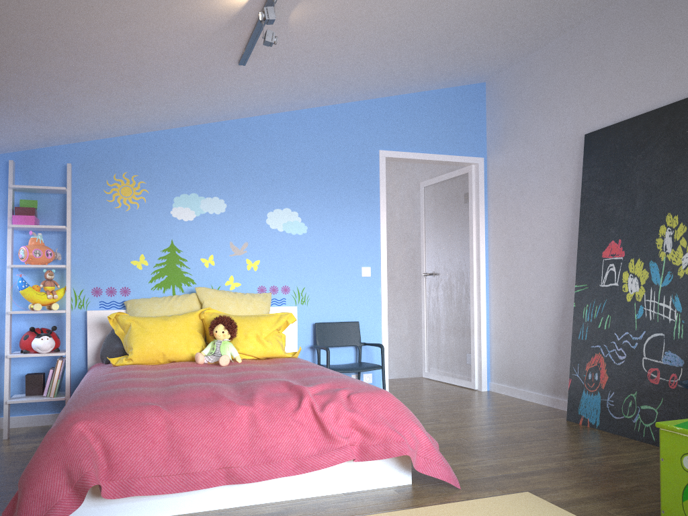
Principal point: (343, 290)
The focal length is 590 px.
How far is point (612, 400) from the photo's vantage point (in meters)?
3.77

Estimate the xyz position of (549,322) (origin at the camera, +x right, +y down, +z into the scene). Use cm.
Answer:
(161, 25, 465)

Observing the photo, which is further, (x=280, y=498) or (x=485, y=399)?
(x=485, y=399)

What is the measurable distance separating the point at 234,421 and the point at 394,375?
16.6 ft

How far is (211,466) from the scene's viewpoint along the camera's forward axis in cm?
244

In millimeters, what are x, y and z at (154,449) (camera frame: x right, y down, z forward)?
(-764, 639, 2402)

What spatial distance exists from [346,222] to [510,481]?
273 centimetres

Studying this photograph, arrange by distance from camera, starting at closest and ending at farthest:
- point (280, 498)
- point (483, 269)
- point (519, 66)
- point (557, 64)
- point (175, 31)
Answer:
point (280, 498) → point (175, 31) → point (557, 64) → point (519, 66) → point (483, 269)

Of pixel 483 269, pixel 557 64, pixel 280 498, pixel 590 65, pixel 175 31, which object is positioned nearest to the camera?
pixel 280 498

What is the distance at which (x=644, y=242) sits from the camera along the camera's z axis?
3641 mm

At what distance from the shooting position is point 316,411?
8.69 ft

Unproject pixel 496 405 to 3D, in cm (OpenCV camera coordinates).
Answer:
(121, 91, 472)

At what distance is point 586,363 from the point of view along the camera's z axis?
401cm

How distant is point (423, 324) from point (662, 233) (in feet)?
9.95

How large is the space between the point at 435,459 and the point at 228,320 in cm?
170

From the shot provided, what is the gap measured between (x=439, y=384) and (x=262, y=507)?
3.54 meters

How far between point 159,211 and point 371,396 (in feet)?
8.24

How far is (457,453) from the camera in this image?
3341 millimetres

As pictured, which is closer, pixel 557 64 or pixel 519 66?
pixel 557 64

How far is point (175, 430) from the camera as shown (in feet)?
8.08

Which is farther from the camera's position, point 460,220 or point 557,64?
point 460,220

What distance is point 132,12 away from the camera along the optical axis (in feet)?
8.29

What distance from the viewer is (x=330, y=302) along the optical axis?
4.94 m
